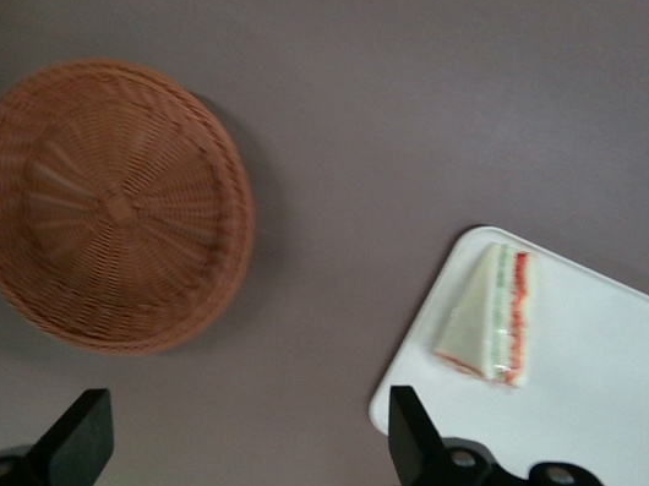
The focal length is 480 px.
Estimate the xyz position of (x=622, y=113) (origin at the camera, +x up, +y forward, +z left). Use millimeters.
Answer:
(129, 477, -296)

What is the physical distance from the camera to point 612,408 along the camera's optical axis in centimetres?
54.3

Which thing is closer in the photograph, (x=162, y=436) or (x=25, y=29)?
(x=25, y=29)

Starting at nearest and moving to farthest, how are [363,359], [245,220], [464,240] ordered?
[245,220], [464,240], [363,359]

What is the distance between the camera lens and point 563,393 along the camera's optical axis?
0.541m

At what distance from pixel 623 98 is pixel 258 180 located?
37.4 cm

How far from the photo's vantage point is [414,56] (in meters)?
0.470

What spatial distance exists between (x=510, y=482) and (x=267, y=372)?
46.4 centimetres

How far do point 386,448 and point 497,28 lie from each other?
0.474 meters

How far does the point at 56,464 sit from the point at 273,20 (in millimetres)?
448

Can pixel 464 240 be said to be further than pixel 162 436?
No

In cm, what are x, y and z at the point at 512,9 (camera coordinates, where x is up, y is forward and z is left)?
(22.6, 45.9, -18.1)

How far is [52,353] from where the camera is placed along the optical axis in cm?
55.2

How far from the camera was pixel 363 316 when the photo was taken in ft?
1.744

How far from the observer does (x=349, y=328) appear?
535 millimetres

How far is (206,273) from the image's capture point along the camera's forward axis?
502 millimetres

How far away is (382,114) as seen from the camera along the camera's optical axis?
1.585ft
